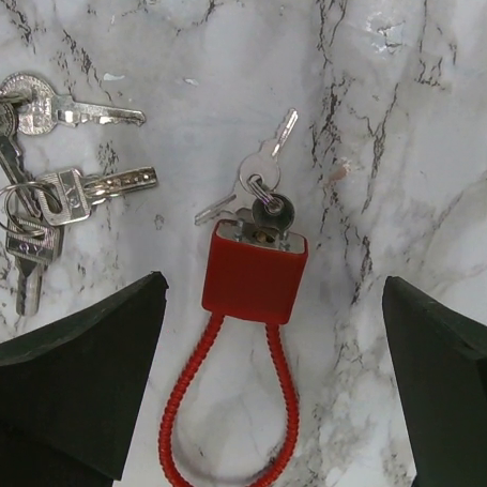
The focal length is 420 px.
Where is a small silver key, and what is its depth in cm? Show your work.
Position in the image: (78, 192)
Opposite edges: (40, 202), (157, 177)
Apparent size = sqrt((157 - 40)**2 + (202 - 177)**2) = 120 px
Real size ~ 4.2 cm
Depth = focal length * real size / apparent size = 420 * 4.2 / 120 = 14.7 cm
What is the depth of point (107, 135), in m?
0.143
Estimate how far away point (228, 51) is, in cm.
13.8
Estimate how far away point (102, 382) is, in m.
0.101
